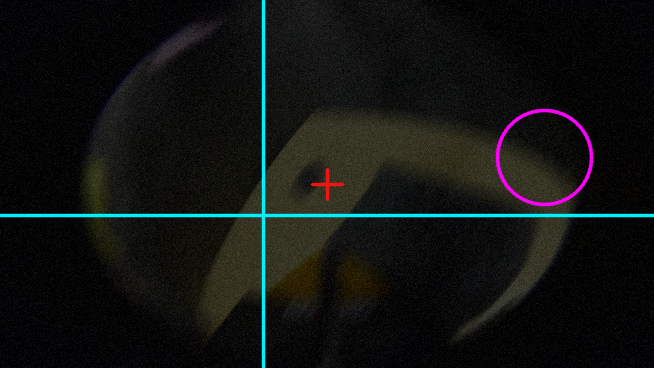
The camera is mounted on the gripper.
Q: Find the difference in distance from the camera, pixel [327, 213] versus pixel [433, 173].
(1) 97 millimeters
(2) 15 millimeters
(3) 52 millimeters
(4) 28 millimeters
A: 3
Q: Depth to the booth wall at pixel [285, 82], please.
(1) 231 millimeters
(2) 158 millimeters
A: 1
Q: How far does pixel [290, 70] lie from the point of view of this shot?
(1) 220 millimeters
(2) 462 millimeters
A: 1
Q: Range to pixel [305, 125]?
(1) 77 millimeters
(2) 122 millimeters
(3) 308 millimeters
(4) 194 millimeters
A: 3
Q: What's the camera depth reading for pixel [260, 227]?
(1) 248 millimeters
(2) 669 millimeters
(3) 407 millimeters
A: 1
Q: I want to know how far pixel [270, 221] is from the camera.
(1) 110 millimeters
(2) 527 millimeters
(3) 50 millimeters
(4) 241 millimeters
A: 4
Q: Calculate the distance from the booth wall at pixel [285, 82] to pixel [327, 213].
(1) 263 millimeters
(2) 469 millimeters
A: 1
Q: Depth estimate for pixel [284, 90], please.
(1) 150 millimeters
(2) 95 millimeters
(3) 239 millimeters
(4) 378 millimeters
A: 3
